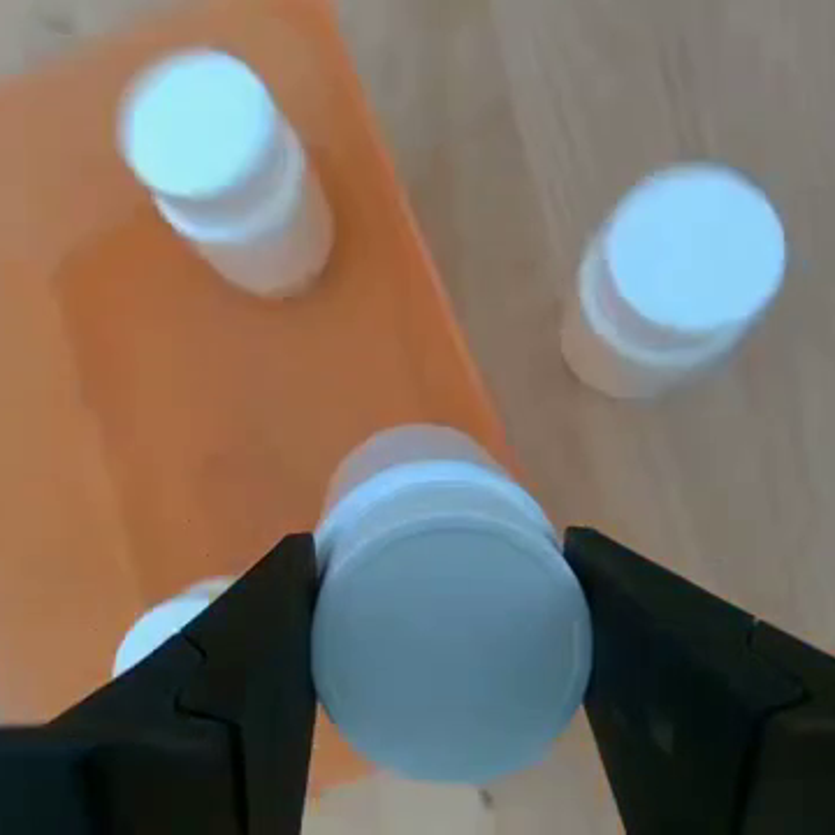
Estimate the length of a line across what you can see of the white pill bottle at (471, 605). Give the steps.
Real size ≈ 3.2 cm
Edges: (316, 605), (585, 605)
Apparent size = 585 - 316 = 269 px
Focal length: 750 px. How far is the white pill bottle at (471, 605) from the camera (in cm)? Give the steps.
Distance from the camera = focal length × real size / apparent size = 750 × 3.2 / 269 = 8.9 cm
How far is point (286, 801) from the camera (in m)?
0.078
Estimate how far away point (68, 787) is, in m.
0.035
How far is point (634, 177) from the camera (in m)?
0.226
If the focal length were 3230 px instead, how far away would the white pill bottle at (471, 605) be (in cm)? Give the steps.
Distance from the camera = focal length × real size / apparent size = 3230 × 3.2 / 269 = 38.4 cm
